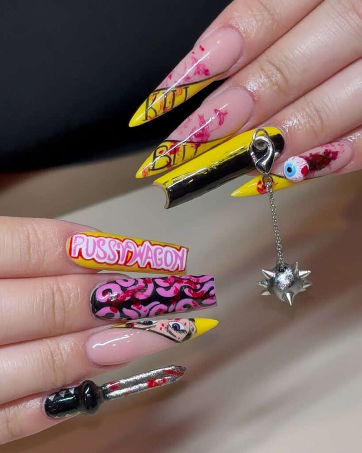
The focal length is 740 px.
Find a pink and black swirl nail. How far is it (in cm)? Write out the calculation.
Position in the image: (153, 296)
Edge pixels: (90, 303), (214, 289)
Span in pixels = √((214 - 90)² + (303 - 289)²) = 125 px
Physical span ≈ 3.6 cm
Distance = focal length × physical span / span in pixels = 740 × 3.6 / 125 = 21.3 cm
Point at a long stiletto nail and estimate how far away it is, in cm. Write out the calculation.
Position in the image: (106, 392)
Edge pixels: (45, 408), (185, 370)
Span in pixels = √((185 - 45)² + (408 - 370)²) = 145 px
Physical span ≈ 4.2 cm
Distance = focal length × physical span / span in pixels = 740 × 4.2 / 145 = 21.4 cm
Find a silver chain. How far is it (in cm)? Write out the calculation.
Position in the image: (268, 184)
Edge pixels: (260, 128), (282, 268)
Span in pixels = √((282 - 260)² + (268 - 128)²) = 142 px
Physical span ≈ 4.1 cm
Distance = focal length × physical span / span in pixels = 740 × 4.1 / 142 = 21.4 cm
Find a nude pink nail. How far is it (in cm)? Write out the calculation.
Position in the image: (142, 339)
Edge pixels: (87, 351), (216, 321)
Span in pixels = √((216 - 87)² + (351 - 321)²) = 132 px
Physical span ≈ 3.8 cm
Distance = focal length × physical span / span in pixels = 740 × 3.8 / 132 = 21.3 cm
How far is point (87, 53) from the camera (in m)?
0.26
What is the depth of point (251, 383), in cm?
23.3
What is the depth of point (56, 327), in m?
0.21
